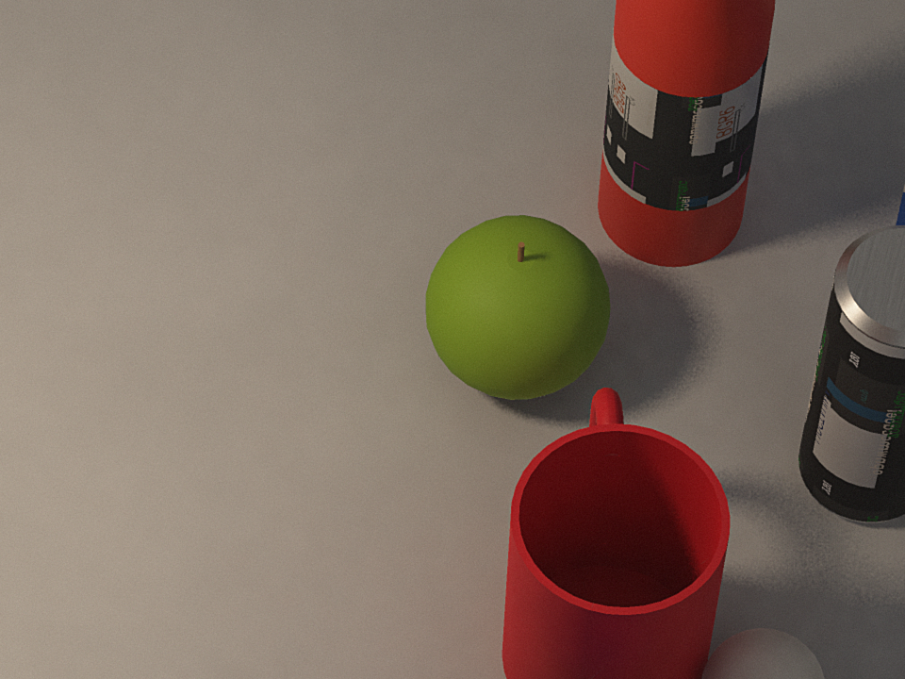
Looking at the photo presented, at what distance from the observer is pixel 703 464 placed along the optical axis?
121.1 cm

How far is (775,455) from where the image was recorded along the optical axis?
4.378ft

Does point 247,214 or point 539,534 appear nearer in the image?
point 539,534

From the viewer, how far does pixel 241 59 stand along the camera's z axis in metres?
1.436

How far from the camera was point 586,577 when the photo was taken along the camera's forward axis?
51.14 inches

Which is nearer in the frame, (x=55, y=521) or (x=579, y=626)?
(x=579, y=626)

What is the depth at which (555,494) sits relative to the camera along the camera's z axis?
1.242 m

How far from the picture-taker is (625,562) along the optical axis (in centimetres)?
129.7

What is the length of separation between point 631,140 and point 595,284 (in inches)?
2.34

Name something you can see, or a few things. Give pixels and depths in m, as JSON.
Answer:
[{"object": "mug", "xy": [614, 550], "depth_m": 1.291}]

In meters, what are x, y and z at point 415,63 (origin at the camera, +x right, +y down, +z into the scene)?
(-0.016, -0.117, 1.436)

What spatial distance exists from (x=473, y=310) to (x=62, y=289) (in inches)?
7.13

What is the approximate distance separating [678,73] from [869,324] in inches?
5.16

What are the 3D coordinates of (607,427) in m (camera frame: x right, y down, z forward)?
(0.056, 0.032, 1.218)

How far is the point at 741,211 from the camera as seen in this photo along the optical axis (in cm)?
138.1

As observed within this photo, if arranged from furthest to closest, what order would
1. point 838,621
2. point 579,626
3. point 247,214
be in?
point 247,214, point 838,621, point 579,626

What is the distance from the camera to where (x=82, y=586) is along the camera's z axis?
1298 millimetres

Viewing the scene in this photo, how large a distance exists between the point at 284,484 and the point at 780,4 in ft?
1.040
